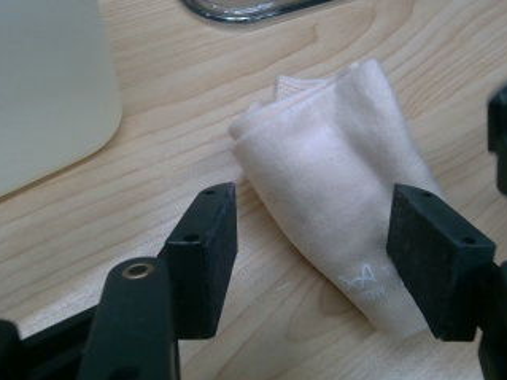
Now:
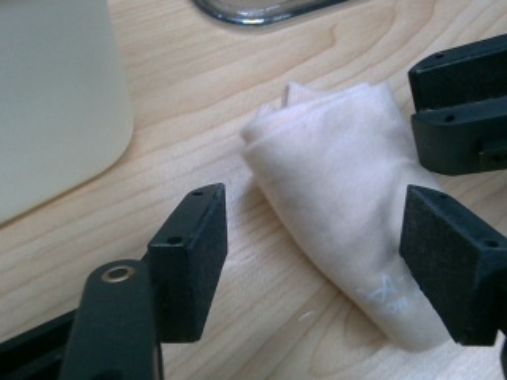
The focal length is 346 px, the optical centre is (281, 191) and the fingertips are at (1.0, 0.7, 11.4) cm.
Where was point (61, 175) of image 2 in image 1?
[52, 155]
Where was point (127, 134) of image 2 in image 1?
[116, 121]
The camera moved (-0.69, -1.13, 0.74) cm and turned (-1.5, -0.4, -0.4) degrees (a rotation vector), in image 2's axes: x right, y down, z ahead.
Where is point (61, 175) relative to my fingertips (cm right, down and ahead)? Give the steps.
Match in image 1: (52, 155)
Lens distortion: small
Without the rotation = (52, 155) rotated by (1.5, 0.4, 0.4) degrees = (55, 144)
Parallax in y = 144 - 175 = -31 px
Pixels from centre = 144 - 191 = -47 px
Depth = (focal length * move down - pixels from centre * move ahead) / parallax = (346 * (-1.13) - (-47) * 0.74) / (-31) = (-390.98 - (-34.78)) / (-31) = -356.2 / (-31) = 11.5 cm
Right of the camera = (x - centre x) * depth / focal length = (61 - 281) * 11.5 / 346 = -7.3 cm
Down from the camera = (y - centre y) * depth / focal length = (175 - 191) * 11.5 / 346 = -0.5 cm
Offset = (right, down, depth) - fingertips = (-7.3, -0.5, 11.5) - (1.0, 0.7, 11.4) = (-8.3, -1.2, 0.1) cm
Between the fingers? no
